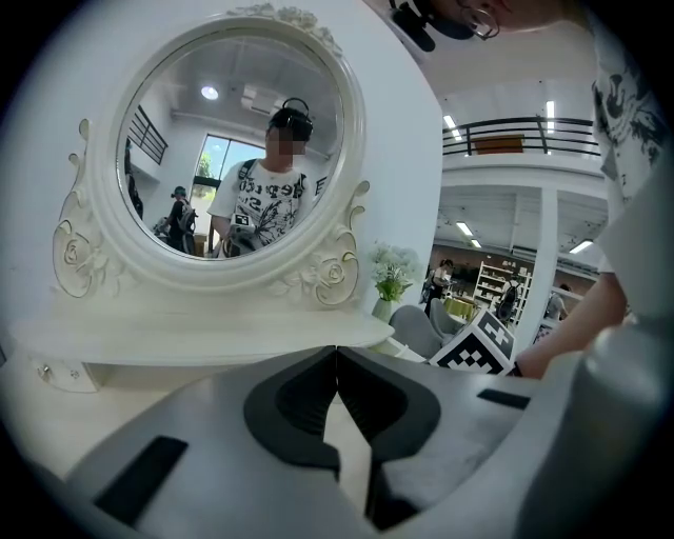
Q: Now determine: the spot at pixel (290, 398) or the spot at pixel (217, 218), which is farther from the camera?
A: The spot at pixel (217, 218)
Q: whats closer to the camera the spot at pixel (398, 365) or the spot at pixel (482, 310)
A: The spot at pixel (398, 365)
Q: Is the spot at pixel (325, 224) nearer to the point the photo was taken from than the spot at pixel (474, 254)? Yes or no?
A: Yes
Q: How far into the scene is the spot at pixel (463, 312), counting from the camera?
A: 228.9 centimetres
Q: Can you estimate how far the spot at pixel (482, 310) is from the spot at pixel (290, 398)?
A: 23.5 centimetres
